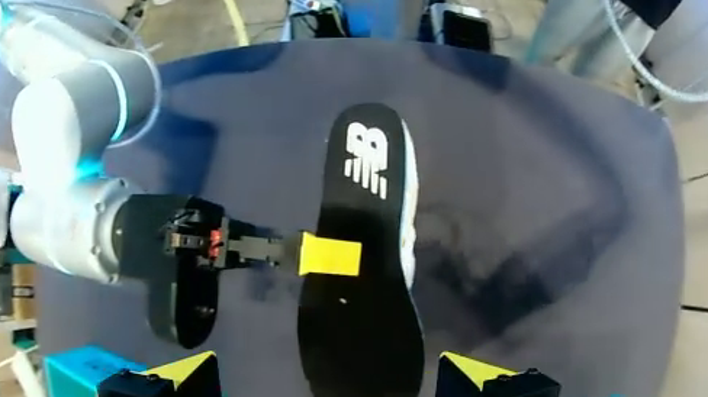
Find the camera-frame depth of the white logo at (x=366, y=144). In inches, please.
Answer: 8.4 inches
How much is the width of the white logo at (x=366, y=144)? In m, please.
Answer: 0.028 meters
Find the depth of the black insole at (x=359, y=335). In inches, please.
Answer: 7.9 inches
